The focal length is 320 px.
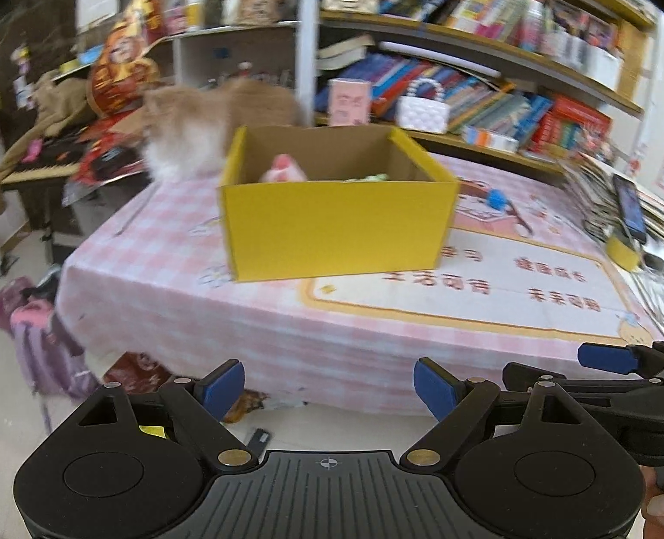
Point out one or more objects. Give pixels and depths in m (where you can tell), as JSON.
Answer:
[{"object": "pink plush toy", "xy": [284, 174]}, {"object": "yellow box", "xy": [336, 229], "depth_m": 0.321}, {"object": "fluffy cat", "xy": [186, 129], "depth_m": 0.496}]

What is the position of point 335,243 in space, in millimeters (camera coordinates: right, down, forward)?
(4, -27, 332)

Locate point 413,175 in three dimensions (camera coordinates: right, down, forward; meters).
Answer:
(0.109, -0.128, 0.413)

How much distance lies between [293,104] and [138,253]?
0.523m

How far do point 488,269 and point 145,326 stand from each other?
1.556ft

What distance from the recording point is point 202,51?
2.702ft

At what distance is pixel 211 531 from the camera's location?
0.036 m

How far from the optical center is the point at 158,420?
0.261 ft

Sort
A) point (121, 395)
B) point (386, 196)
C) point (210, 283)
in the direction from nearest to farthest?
point (121, 395), point (386, 196), point (210, 283)

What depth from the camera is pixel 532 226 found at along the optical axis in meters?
0.504

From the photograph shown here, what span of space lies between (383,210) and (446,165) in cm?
45.7

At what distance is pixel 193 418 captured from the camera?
0.233ft

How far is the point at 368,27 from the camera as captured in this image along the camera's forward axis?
0.648m

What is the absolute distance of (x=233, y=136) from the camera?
22.69 inches

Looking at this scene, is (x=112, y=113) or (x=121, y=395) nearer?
(x=121, y=395)

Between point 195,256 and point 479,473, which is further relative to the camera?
point 195,256

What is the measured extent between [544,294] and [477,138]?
51.6cm

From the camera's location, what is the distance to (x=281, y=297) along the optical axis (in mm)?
335
